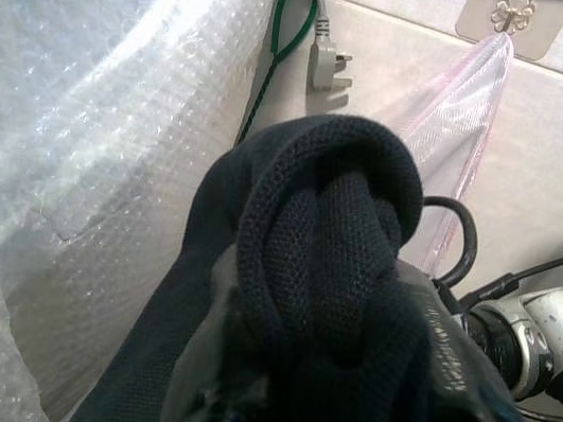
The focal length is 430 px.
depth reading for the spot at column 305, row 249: 0.07 m.
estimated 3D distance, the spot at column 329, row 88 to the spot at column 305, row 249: 0.41 m.
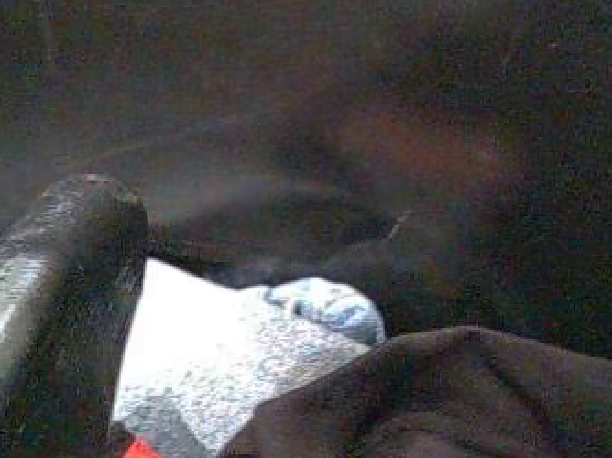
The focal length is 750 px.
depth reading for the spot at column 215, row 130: 0.20 m.
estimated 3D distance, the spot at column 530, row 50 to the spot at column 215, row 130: 0.09 m.
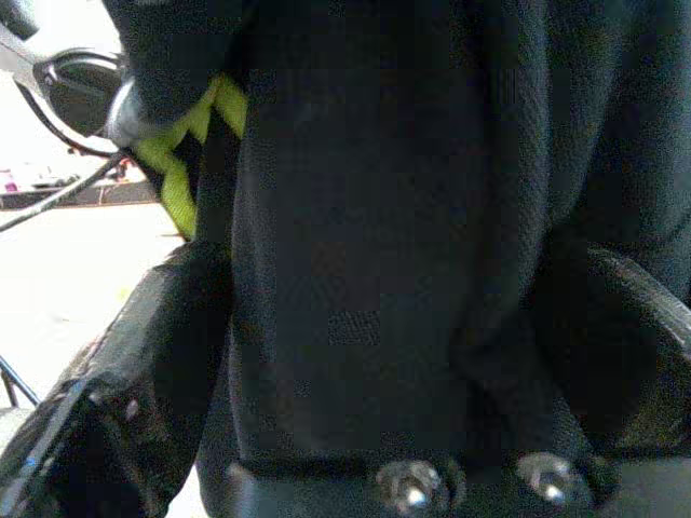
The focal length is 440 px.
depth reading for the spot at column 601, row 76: 0.08 m.
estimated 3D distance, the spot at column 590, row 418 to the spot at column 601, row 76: 0.06 m.
